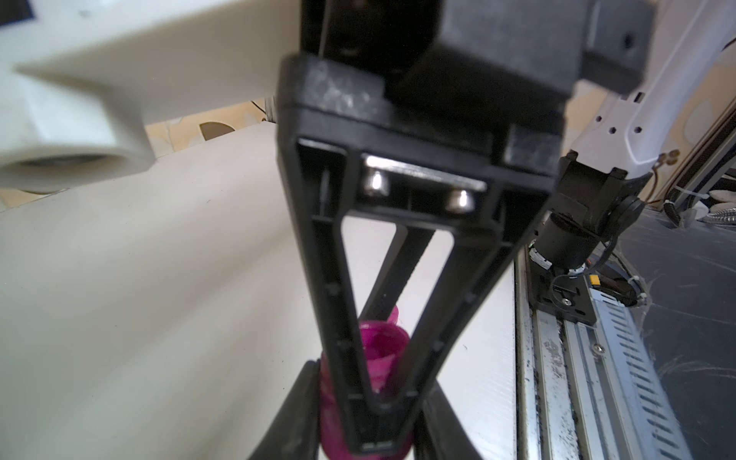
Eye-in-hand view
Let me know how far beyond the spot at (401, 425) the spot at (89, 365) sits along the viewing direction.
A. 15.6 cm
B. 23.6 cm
A.
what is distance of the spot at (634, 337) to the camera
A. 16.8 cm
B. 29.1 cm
B.
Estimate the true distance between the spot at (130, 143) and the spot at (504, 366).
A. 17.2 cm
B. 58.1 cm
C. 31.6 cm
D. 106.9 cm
C.
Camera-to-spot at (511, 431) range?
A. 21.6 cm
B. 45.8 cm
A.
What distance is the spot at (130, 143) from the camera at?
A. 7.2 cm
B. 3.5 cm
A.
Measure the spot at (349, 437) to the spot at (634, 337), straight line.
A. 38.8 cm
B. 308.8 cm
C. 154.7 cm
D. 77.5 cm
A.
